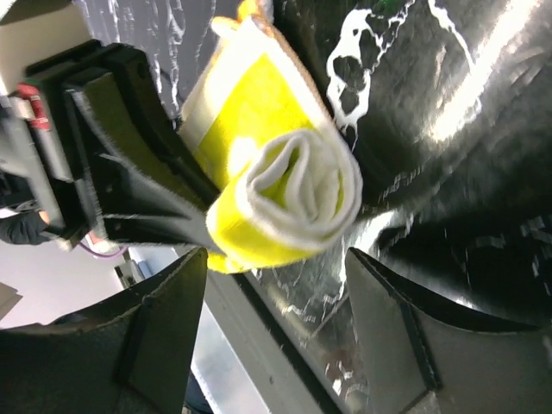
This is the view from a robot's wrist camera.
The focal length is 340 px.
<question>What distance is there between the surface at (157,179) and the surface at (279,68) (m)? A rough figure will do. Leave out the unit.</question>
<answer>0.08</answer>
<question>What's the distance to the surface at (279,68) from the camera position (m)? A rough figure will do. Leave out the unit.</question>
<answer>0.14</answer>
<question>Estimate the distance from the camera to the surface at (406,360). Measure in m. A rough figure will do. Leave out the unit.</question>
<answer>0.08</answer>
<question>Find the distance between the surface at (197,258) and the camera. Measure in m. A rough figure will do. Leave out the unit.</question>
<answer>0.13</answer>
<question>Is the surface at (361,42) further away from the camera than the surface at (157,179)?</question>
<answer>No</answer>
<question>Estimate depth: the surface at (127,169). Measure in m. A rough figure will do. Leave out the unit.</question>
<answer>0.18</answer>
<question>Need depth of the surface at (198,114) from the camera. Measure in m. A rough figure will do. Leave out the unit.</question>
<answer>0.19</answer>
